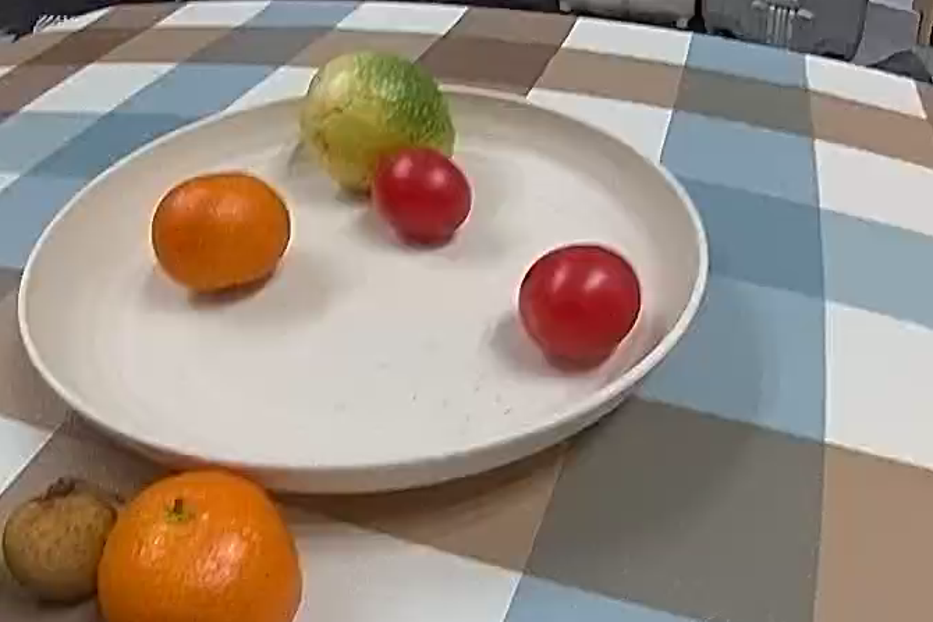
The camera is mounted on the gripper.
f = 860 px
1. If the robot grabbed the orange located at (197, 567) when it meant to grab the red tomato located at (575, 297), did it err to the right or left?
Left.
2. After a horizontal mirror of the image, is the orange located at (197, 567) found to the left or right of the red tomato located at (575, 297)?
Right.
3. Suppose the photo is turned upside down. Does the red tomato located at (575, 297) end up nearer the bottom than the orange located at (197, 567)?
Yes.
